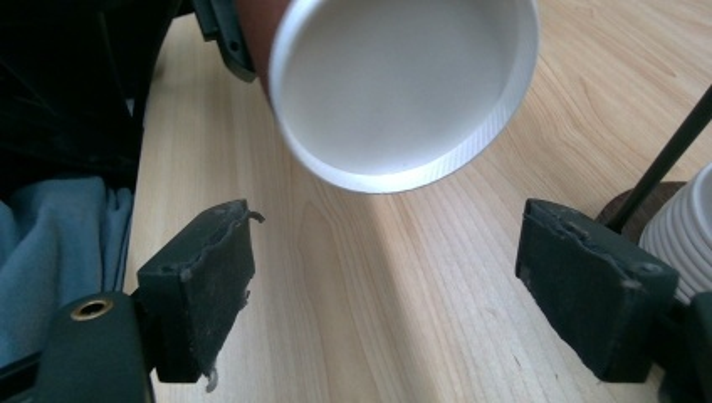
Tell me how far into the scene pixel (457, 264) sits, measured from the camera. approx. 20.7 centimeters
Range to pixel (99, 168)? approx. 31.1 centimeters
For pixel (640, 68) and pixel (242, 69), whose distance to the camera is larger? pixel (640, 68)
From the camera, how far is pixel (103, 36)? approx. 32.7 centimeters
